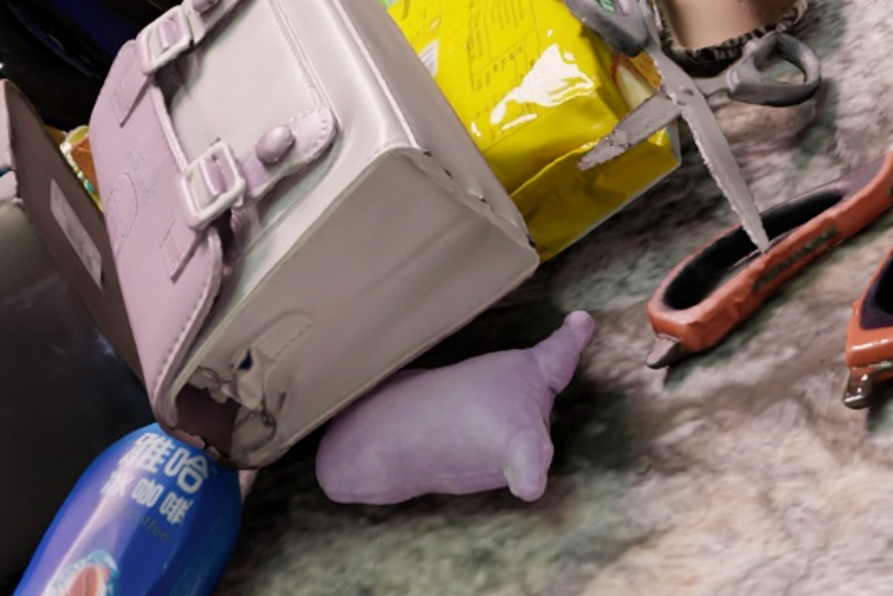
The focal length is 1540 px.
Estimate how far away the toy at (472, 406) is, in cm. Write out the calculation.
Opposite edges: (315, 462), (576, 370)
Physical span ≈ 9.8 cm
Span in the image = √((576 - 315)² + (462 - 370)²) = 277 px
Distance = focal length · physical span / span in the image = 1540 · 9.8 / 277 = 54.5 cm
